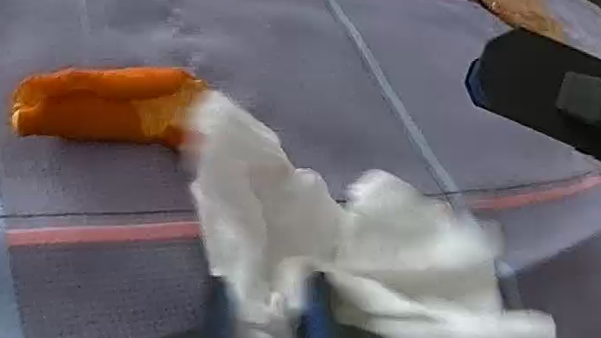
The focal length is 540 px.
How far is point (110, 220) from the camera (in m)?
0.120
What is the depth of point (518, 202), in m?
0.207
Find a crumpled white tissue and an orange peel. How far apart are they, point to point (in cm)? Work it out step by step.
Crumpled white tissue: pixel (356, 264), depth ~ 12.8 cm
Orange peel: pixel (105, 104), depth ~ 13.4 cm
Offset in the image plane ~ 7.5 cm
Depth offset = 13.4 - 12.8 = 0.6 cm
Distance = sqrt(offset in the image plane**2 + depth offset**2) = sqrt(7.5**2 + 0.6**2) = 7.5 cm
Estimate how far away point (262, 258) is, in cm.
12.0
